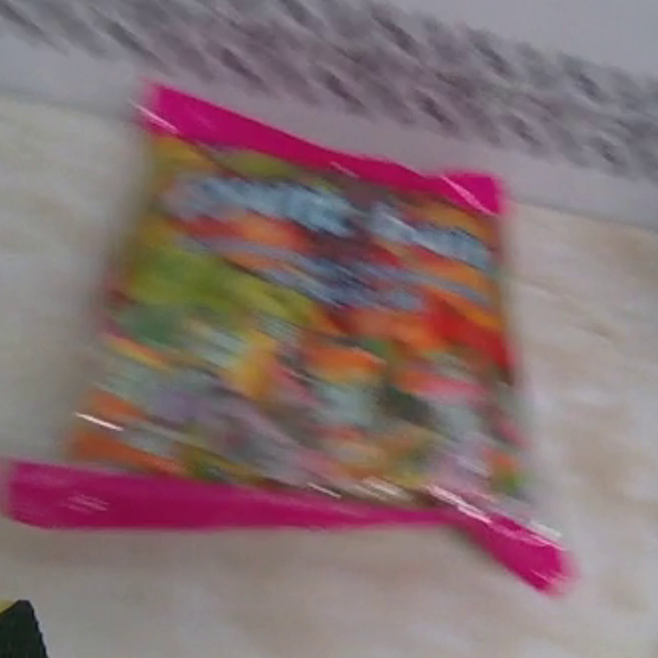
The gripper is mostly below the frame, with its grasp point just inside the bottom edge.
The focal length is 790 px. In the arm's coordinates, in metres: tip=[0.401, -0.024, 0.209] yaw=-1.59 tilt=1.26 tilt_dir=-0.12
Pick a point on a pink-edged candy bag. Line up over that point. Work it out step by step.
Pink-edged candy bag: at (306, 343)
Going straight down, the gripper lands: below the picture
Gap right in the picture ≈ -0.007 m
Gap up in the picture ≈ 0.194 m
Picture right, in the arm's axes = (cos(yaw), sin(yaw)) = (cos(-1.59), sin(-1.59)) = (-0.019, -1.000)
Picture up, in the arm's axes = (-sin(yaw), cos(yaw)) = (1.000, -0.019)
Move = gap right · picture right + gap up · picture up = -0.007 · (-0.019, -1.000) + 0.194 · (1.000, -0.019) = (0.194, 0.003) m
Target = tip + move = (0.401, -0.024) + (0.194, 0.003) = (0.595, -0.021) m
Length of the move = √(0.194² + 0.003²) = 0.194 m
Lined up to begin with (within 0.02 m)? 0.194 ≥ 0.02, so no
